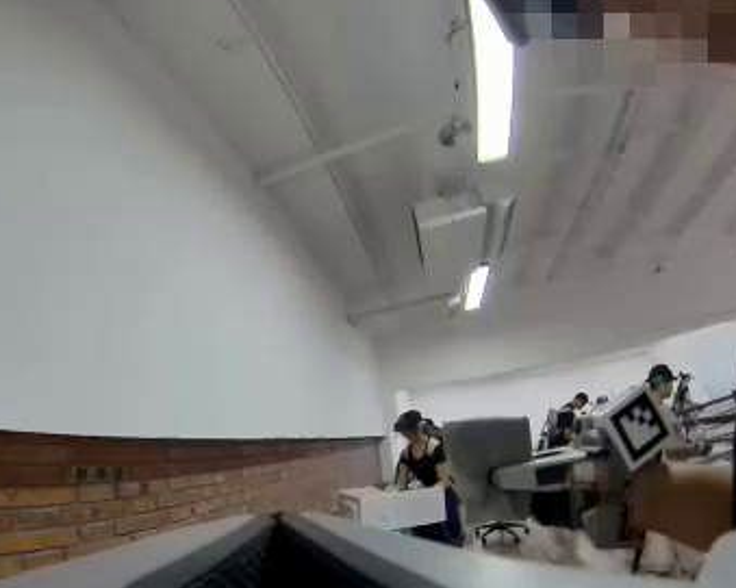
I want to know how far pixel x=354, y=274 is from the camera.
Estimated at 3.57m.
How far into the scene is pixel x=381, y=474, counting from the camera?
Depth: 4.36m.
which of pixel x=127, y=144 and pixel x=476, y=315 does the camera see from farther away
That would be pixel x=476, y=315.
